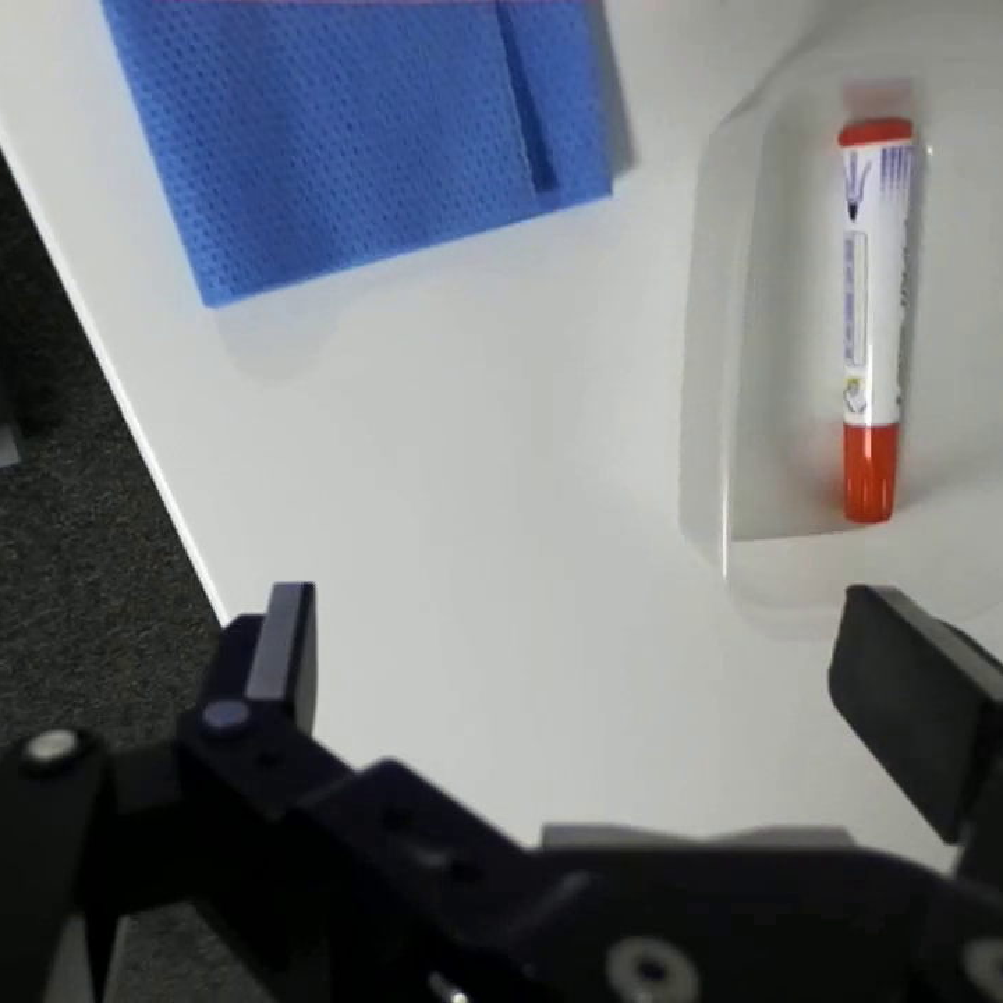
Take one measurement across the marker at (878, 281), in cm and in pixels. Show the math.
True size ~ 13.4 cm
Edge pixels: (877, 117), (880, 522)
Size in the image = sqrt((880 - 877)**2 + (522 - 117)**2) = 405 px
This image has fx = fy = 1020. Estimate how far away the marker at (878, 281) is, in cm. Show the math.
Depth = focal length * true size / size in the image = 1020 * 13.4 / 405 = 33.7 cm
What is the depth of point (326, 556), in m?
0.335
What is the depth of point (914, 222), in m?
0.343
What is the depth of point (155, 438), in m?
0.316
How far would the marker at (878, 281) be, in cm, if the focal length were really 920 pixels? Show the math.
Depth = focal length * true size / size in the image = 920 * 13.4 / 405 = 30.4 cm
